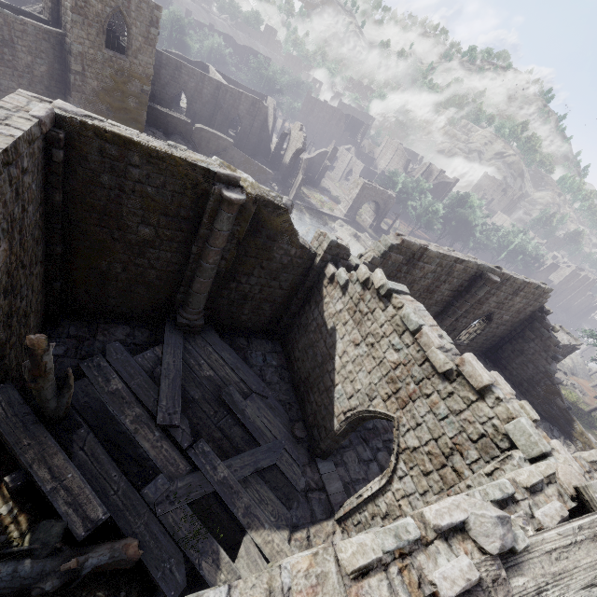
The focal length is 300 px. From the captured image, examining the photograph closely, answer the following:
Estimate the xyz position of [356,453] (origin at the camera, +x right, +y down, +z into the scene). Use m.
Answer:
(2.33, 6.20, 11.91)

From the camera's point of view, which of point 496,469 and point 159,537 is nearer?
point 496,469

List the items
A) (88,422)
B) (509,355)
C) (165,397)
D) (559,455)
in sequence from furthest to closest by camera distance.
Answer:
(509,355)
(165,397)
(88,422)
(559,455)

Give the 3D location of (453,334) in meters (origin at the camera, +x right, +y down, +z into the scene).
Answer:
(10.70, 2.47, 20.56)

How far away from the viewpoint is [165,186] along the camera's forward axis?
8.72 m

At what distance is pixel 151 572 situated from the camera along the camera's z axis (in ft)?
21.4

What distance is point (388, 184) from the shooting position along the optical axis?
57.0m

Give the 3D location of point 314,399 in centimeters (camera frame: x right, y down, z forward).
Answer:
(63, 388, 1145)

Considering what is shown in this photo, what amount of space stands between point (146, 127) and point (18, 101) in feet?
98.1

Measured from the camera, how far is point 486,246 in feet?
243

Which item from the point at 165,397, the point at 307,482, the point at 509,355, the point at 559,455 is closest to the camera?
the point at 559,455

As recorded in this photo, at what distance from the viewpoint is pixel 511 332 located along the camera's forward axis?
2325 cm

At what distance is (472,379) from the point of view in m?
6.48

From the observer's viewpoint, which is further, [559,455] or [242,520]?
[242,520]

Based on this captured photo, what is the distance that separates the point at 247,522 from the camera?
825 centimetres

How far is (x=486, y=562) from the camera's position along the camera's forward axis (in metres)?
3.29

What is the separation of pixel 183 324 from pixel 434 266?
1187 cm

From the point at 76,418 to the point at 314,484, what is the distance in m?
7.51

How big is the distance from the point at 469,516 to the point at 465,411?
3.51 metres

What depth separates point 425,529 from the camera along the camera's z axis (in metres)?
3.32

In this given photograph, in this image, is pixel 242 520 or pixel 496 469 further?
pixel 242 520

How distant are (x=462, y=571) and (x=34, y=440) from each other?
8.74m

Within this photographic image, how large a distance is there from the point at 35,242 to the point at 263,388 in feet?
27.8
